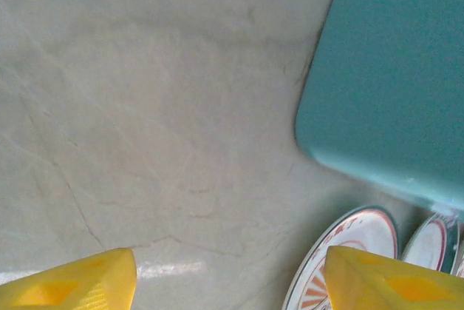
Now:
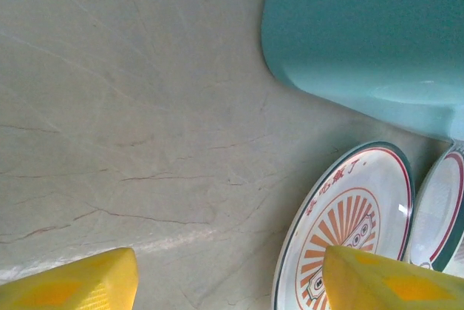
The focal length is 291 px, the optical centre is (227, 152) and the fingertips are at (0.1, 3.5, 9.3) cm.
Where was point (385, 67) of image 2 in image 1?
[383, 163]
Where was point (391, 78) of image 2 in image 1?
[386, 170]
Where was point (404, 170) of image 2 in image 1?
[392, 230]
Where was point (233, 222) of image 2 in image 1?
[256, 257]
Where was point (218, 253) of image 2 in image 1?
[241, 281]
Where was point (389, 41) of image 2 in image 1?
[389, 149]
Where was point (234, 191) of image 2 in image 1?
[260, 233]
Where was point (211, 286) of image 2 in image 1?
[232, 308]
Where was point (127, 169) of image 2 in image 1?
[193, 209]
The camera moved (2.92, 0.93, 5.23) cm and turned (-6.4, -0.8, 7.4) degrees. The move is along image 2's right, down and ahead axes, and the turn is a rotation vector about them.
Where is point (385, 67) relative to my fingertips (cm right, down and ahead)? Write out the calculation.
Match in image 1: (383, 163)
Lens distortion: small
Corrected for the turn = (383, 163) rotated by (6.4, 0.8, -7.4) degrees = (387, 110)
Parallax in y = 110 − 67 = 43 px
Pixels from centre = 110 − 152 = -42 px
Depth = (focal length × move down − pixels from centre × move ahead) ÷ parallax = (291 × 0.93 − (-42) × 5.23) ÷ 43 = (270.63 − (-219.66)) ÷ 43 = 490.29 ÷ 43 = 11.4 cm
Right of the camera = (x − centre x) × depth ÷ focal length = (385 − 227) × 11.4 ÷ 291 = 6.2 cm
Down from the camera = (y − centre y) × depth ÷ focal length = (67 − 152) × 11.4 ÷ 291 = -3.3 cm
From the fingertips = (right, down, depth) − fingertips = (6.2, -3.3, 11.4) − (0.1, 3.5, 9.3) = (6.1, -6.8, 2.1) cm
If I closed now, would that point be between the fingertips? no
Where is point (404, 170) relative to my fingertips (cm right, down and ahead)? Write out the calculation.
Match in image 1: (392, 230)
Lens distortion: small
Corrected for the turn = (392, 230) rotated by (6.4, 0.8, -7.4) degrees = (401, 175)
Parallax in y = 175 − 170 = 5 px, too small to triangulate
Depth by eye ≈ 25.1 cm
Right of the camera ≈ 15.5 cm
Down from the camera ≈ 1.6 cm
From the fingertips = (right, down, depth) − fingertips = (15.5, 1.6, 25.1) − (0.1, 3.5, 9.3) = (15.4, -1.9, 15.8) cm
If I closed now, would that point be between the fingertips? no
